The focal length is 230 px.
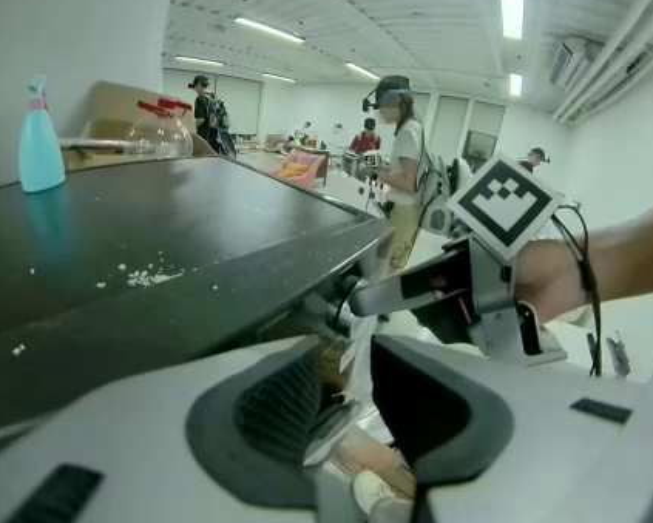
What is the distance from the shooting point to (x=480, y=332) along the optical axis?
0.518 ft

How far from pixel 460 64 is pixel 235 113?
5372 millimetres

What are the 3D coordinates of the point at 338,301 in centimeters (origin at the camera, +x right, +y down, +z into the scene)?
(1.1, 3.8, 22.0)

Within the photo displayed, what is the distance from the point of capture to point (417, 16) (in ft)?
5.878

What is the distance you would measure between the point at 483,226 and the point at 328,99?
19.704 ft

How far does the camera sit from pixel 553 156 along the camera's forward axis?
3.369m

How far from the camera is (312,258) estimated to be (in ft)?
0.676

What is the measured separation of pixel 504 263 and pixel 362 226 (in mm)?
173

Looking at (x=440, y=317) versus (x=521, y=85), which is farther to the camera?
(x=521, y=85)

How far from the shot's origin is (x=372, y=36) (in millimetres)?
2568

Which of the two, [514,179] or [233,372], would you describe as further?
[514,179]

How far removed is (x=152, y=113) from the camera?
0.565 metres

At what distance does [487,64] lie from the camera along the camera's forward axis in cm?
240.8

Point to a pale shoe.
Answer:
(374, 511)

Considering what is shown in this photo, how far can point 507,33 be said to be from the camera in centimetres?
114.9

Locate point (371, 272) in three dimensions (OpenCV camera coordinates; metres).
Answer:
(0.051, 0.013, 0.263)

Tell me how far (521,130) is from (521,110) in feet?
1.554

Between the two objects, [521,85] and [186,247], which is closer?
[186,247]
